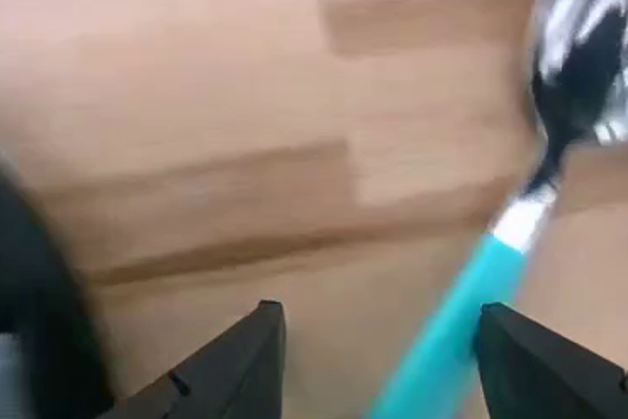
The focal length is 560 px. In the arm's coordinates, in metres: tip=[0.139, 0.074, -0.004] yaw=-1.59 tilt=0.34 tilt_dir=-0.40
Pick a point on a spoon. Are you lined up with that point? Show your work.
Spoon: at (482, 275)
Going straight down, the gripper lands at: (383, 320)
Error right in the picture ≈ 0.021 m
Error up in the picture ≈ 0.010 m
Picture right, in the arm's axes = (cos(yaw), sin(yaw)) = (cos(-1.59), sin(-1.59)) = (-0.019, -1.000)
Picture up, in the arm's axes = (-sin(yaw), cos(yaw)) = (1.000, -0.019)
Move = error right × picture right + error up × picture up = 0.021 × (-0.019, -1.000) + 0.010 × (1.000, -0.019) = (0.010, -0.021) m
Target = tip + move = (0.139, 0.074) + (0.010, -0.021) = (0.149, 0.053) m
Distance to move = √(0.010² + (-0.021)²) = 0.023 m
Lined up (within 0.02 m)? 0.023 ≥ 0.02, so no
